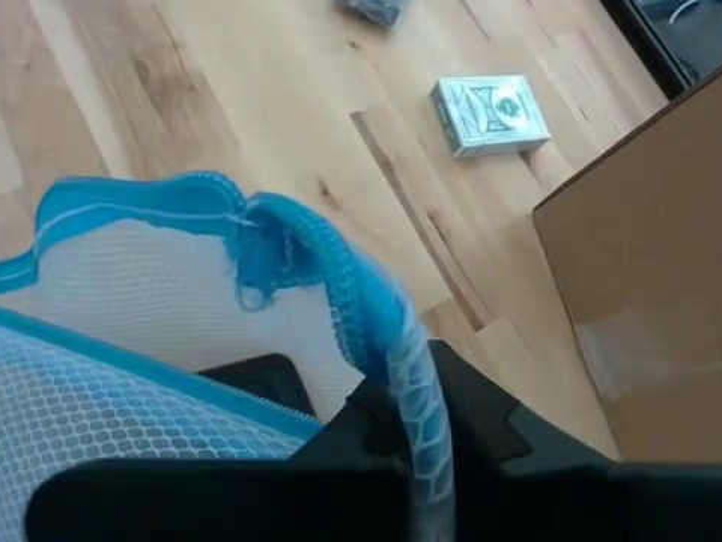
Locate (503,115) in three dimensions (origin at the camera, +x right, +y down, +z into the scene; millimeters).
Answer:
(120, -131, 410)

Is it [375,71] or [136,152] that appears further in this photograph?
[375,71]

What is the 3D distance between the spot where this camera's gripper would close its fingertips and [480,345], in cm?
26.0

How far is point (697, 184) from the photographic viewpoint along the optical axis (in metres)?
0.273

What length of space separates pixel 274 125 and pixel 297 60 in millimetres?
65

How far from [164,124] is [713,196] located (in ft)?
1.130

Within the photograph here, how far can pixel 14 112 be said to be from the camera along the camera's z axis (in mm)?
312

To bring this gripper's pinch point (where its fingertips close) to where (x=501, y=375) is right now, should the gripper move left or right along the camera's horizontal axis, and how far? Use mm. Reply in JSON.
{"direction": "right", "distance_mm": 90}

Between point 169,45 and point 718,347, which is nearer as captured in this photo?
point 718,347

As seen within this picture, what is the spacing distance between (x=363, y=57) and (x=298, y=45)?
55mm

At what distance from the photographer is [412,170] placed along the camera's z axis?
387mm

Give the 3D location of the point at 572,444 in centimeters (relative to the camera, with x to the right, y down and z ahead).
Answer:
(2.7, 2.2, 6.2)

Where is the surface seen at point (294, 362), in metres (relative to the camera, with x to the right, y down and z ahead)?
(-0.042, 0.058, 0.311)

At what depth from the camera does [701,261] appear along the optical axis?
27.6 cm

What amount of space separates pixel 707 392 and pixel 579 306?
10.7cm

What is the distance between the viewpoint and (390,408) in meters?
0.071

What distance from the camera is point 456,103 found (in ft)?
1.310

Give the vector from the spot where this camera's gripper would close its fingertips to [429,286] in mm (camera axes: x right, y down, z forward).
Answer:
(38, -8, 250)

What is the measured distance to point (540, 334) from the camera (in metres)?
0.374

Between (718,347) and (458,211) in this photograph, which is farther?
(458,211)

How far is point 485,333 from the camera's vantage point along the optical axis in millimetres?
360

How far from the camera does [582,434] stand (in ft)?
1.166

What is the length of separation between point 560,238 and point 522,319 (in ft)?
0.234

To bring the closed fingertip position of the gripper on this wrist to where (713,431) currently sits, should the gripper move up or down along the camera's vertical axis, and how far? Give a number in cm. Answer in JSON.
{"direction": "down", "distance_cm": 7.5}

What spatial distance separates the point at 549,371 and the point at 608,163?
15.5 cm
